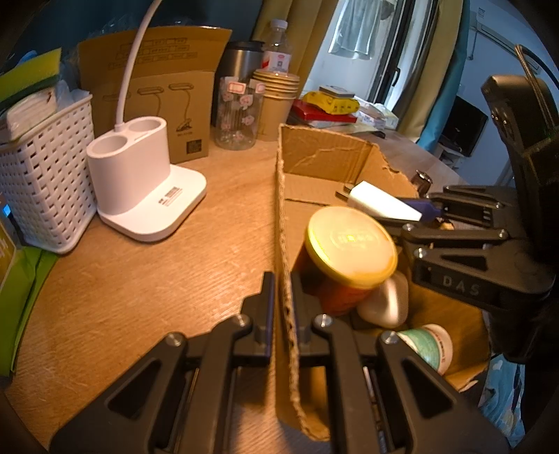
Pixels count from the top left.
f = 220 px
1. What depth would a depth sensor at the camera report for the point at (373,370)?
6.1 centimetres
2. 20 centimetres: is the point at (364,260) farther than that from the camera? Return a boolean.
false
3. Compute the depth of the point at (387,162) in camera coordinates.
21.3 centimetres
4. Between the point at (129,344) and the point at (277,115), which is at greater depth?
the point at (277,115)
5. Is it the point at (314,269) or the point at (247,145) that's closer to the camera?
the point at (314,269)
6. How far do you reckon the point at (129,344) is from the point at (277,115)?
34.0 centimetres
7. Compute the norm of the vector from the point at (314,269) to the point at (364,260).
2.6 centimetres
